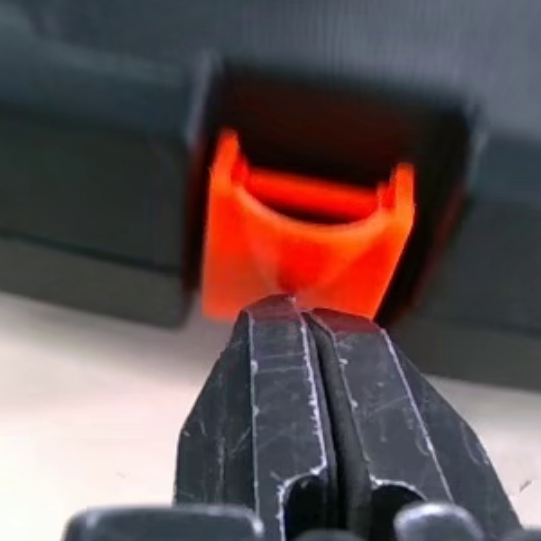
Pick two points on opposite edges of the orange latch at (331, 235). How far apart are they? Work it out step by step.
Real size ~ 2.7 cm
Opposite edges: (204, 222), (406, 244)
Apparent size = sqrt((406 - 204)**2 + (244 - 222)**2) = 203 px
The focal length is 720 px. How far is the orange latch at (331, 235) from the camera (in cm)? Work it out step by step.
Depth = focal length * real size / apparent size = 720 * 2.7 / 203 = 9.6 cm
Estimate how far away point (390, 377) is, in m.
0.073
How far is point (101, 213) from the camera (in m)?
0.105
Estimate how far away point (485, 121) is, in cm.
9.1
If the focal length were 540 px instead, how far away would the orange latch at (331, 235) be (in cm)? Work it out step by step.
Depth = focal length * real size / apparent size = 540 * 2.7 / 203 = 7.2 cm
